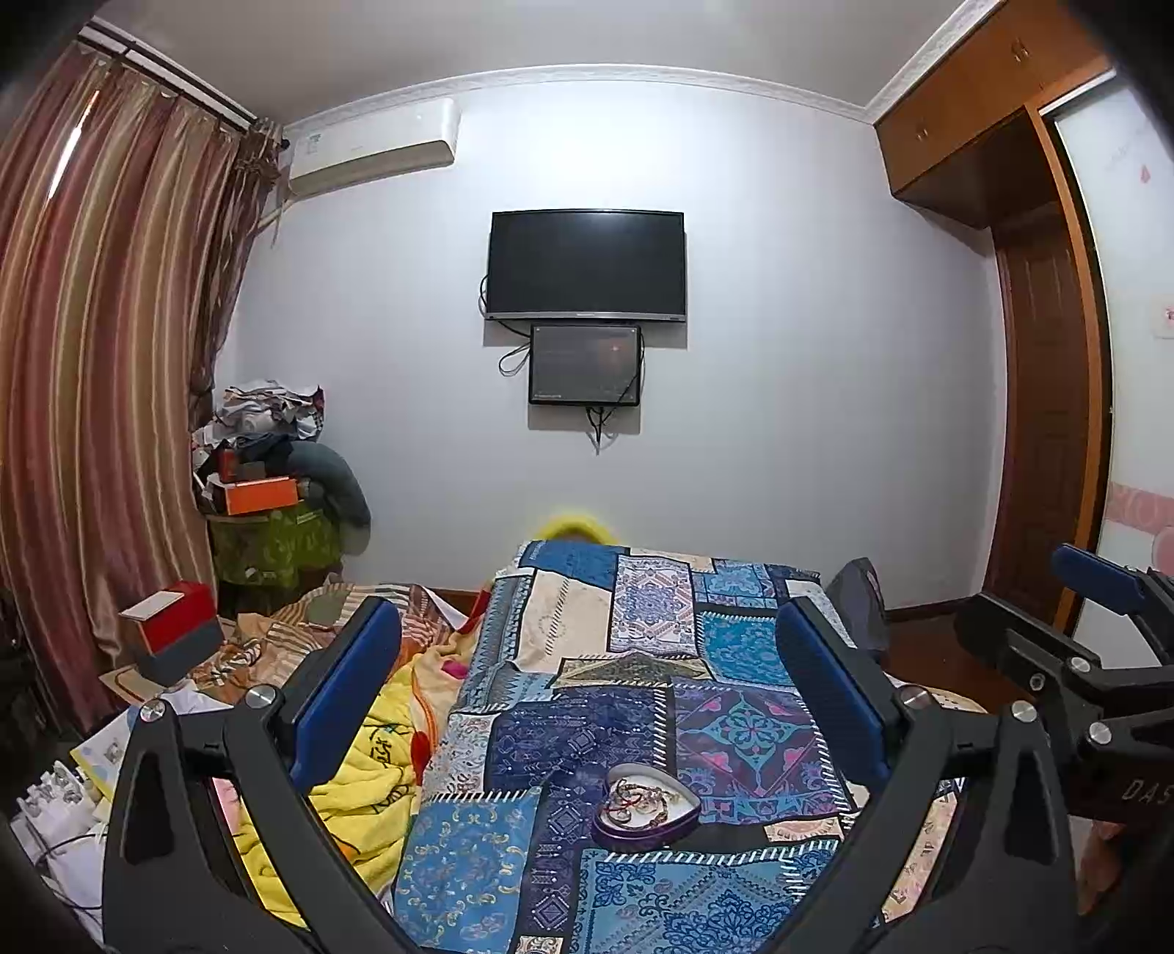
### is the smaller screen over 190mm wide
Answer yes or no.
yes

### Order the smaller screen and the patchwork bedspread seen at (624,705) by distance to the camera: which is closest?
the patchwork bedspread

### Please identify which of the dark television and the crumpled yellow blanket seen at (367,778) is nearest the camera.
the crumpled yellow blanket

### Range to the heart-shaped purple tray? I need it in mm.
331mm

